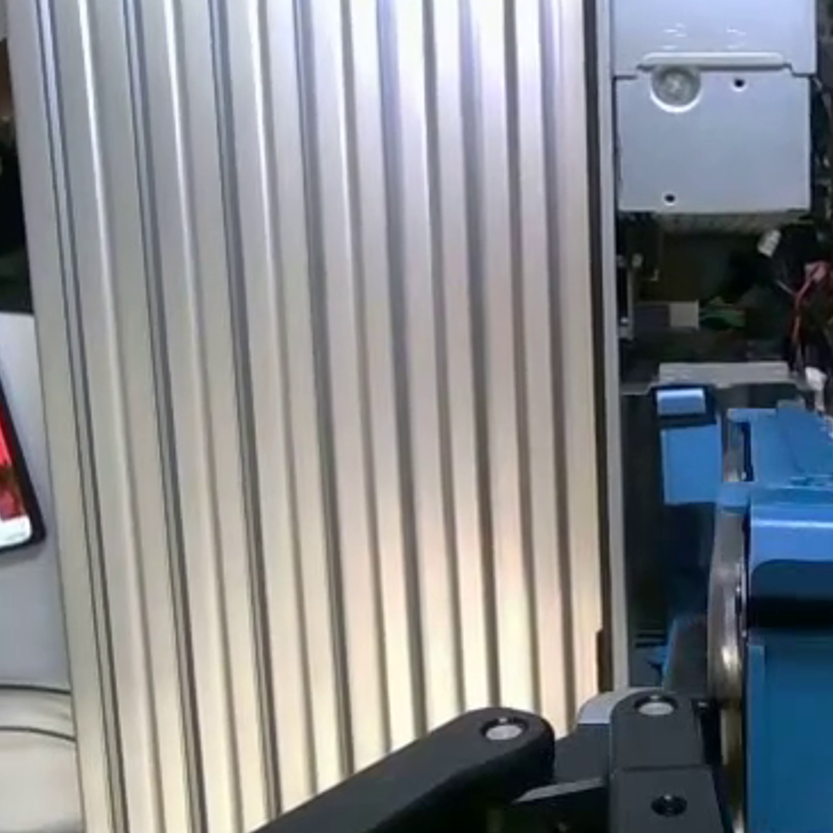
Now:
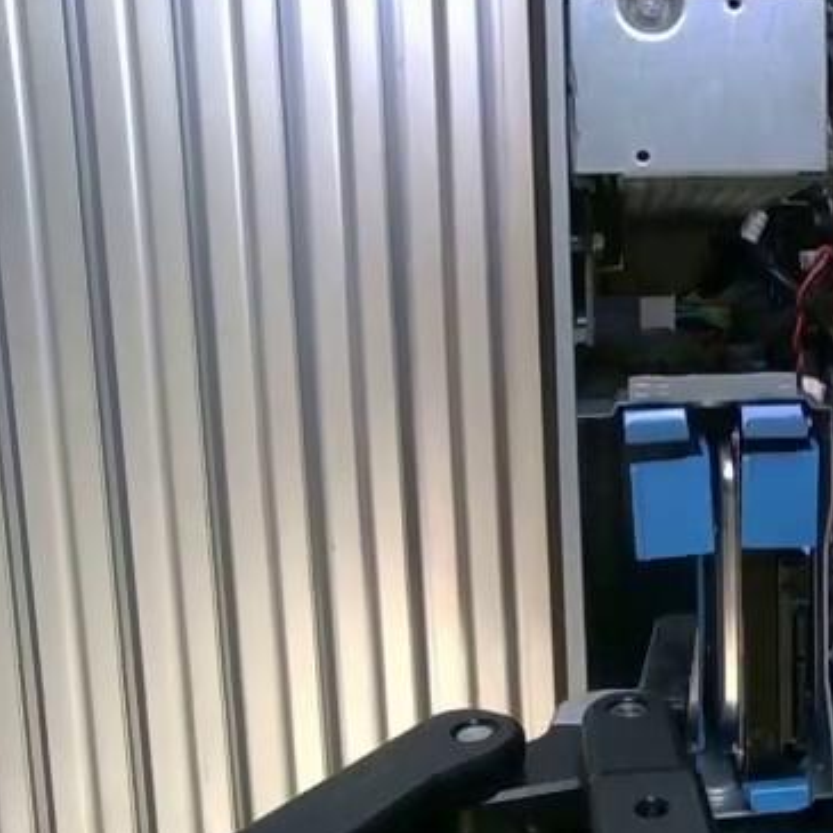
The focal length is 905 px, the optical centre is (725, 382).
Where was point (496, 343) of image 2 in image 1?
[555, 339]
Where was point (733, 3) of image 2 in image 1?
[738, 83]
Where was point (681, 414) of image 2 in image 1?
[700, 392]
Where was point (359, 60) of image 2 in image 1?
[446, 105]
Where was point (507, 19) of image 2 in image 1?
[567, 70]
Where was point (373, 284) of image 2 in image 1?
[455, 289]
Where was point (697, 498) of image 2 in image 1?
[712, 456]
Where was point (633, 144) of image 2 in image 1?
[663, 190]
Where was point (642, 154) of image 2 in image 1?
[669, 196]
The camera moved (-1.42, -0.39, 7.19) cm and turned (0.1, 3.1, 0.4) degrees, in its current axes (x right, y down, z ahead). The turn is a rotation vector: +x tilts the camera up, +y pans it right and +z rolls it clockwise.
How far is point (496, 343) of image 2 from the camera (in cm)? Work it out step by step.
Same point in image 1: (555, 339)
Lens distortion: small
Without the rotation = (555, 339) rotated by (-0.1, -3.1, -0.4) degrees = (503, 341)
Disparity in x = 503 - 496 = 7 px, too small to triangulate
Depth by eye ≈ 38.4 cm
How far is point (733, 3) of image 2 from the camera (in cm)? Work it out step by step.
Same point in image 1: (738, 83)
Lens distortion: small
Without the rotation = (738, 83) rotated by (-0.1, -3.1, -0.4) degrees = (687, 85)
Disparity in y = 85 - 3 = 82 px
Pixels from centre = 85 - 382 = -297 px
Depth = (focal length · move down - pixels from centre · move ahead) / disparity = (905 · (-0.39) - (-297) · 7.19) / 82 = (-352.95 - (-2135.43)) / 82 = 1782.48 / 82 = 21.7 cm
